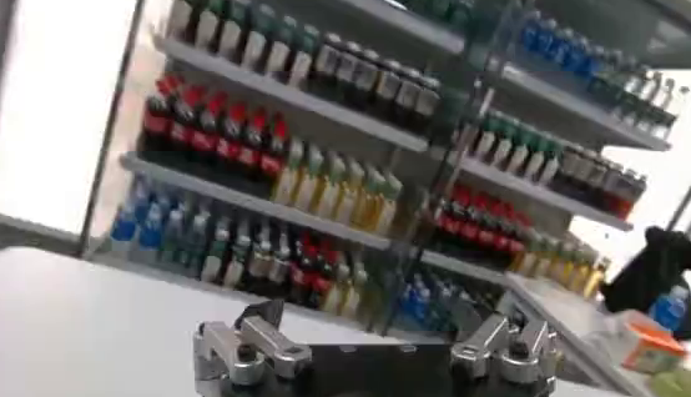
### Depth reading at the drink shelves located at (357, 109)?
4.5 ft.

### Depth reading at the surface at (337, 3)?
4.3 ft.

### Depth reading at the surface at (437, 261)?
4.9 ft.

